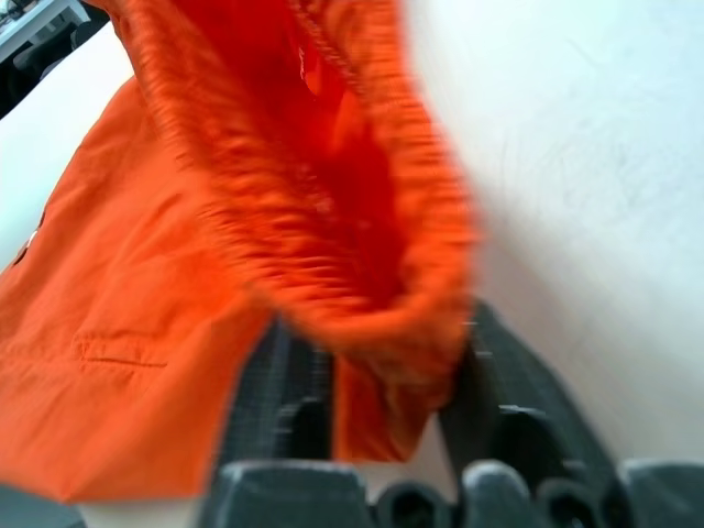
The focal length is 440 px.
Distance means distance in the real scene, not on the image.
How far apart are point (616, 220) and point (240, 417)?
4.44 inches

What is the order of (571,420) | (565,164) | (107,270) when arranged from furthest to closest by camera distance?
(107,270), (565,164), (571,420)

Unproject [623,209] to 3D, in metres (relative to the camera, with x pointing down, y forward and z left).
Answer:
(-0.014, 0.121, -0.078)

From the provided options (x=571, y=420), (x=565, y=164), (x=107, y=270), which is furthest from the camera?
(x=107, y=270)

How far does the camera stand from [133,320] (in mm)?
160

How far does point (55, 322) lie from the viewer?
184 mm

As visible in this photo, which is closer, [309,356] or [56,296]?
[309,356]

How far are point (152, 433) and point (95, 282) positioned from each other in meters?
0.094

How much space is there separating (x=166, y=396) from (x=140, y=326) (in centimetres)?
3.8

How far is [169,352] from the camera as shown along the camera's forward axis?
0.145 meters

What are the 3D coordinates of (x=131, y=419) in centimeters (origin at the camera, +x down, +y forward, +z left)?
(4.9, 13.2, 6.5)

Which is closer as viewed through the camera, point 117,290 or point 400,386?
point 400,386

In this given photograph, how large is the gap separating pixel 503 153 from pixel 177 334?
129mm

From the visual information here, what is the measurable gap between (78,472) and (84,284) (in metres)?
0.091

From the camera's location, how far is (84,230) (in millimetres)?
223

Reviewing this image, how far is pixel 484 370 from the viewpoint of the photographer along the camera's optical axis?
66mm

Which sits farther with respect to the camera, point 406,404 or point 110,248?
point 110,248

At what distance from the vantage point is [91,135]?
24.7 centimetres

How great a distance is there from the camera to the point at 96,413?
0.468ft

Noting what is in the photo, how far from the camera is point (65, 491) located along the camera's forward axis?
0.128 metres

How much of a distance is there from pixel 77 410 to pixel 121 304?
40 millimetres

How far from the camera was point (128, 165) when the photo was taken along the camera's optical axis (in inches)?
9.48

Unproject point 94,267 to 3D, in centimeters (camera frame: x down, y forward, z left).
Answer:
(0.3, 19.9, 11.6)
